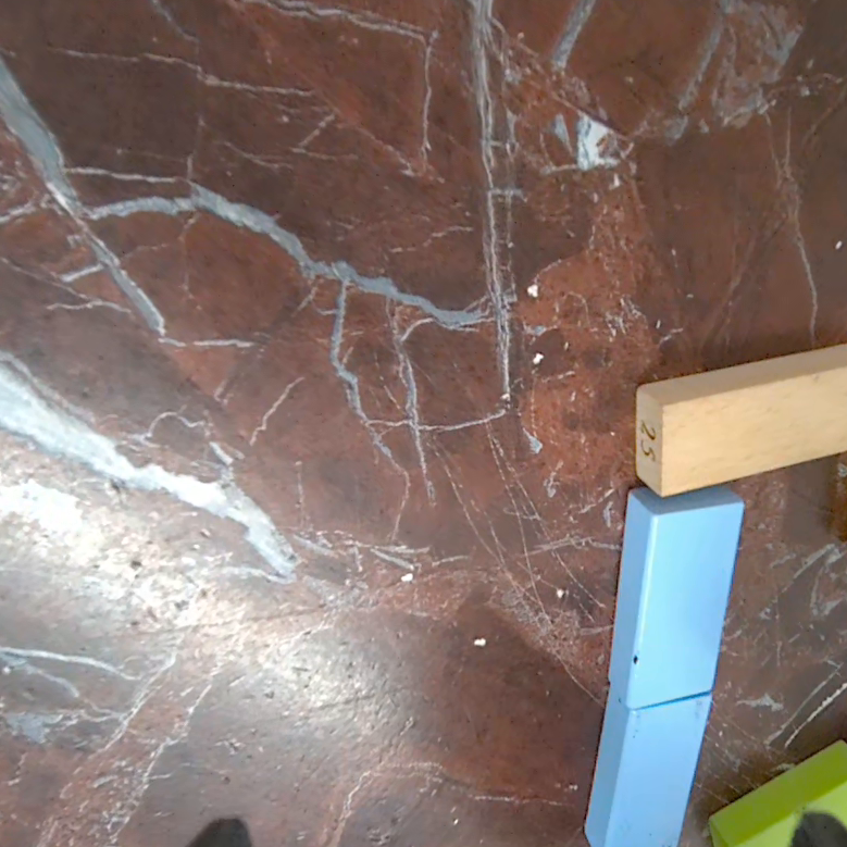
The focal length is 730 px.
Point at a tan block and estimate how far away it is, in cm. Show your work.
Position in the image: (725, 424)
Endpoints: (757, 362), (781, 466)
Size in pixels = sqrt((781 - 757)^2 + (466 - 362)^2) = 107 px
True size: about 2.8 cm
Depth = focal length * true size / size in pixels = 730 * 2.8 / 107 = 19.1 cm
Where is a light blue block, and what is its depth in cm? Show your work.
Position in the image: (682, 533)
Endpoints: (618, 590), (727, 603)
Size in pixels = sqrt((727 - 618)^2 + (603 - 590)^2) = 110 px
True size: about 3.2 cm
Depth = focal length * true size / size in pixels = 730 * 3.2 / 110 = 21.2 cm
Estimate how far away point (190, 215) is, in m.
0.142
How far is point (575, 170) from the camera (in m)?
0.165
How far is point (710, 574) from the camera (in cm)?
20.6
